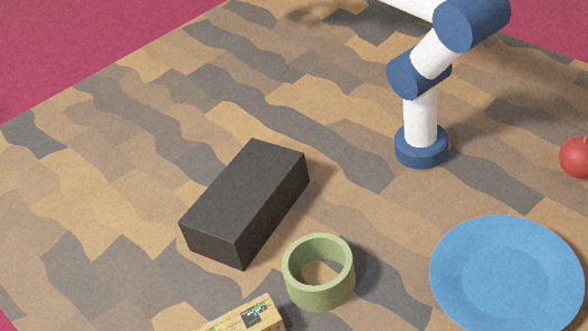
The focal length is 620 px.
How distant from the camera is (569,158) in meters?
0.872

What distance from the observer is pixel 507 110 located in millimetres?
1031

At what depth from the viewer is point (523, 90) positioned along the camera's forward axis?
106.2 cm

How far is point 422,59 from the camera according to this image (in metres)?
0.816

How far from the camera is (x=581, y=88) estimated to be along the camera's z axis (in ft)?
3.416

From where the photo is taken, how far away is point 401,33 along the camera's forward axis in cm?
124.6

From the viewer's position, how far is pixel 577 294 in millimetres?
749

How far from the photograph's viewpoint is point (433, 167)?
961 millimetres
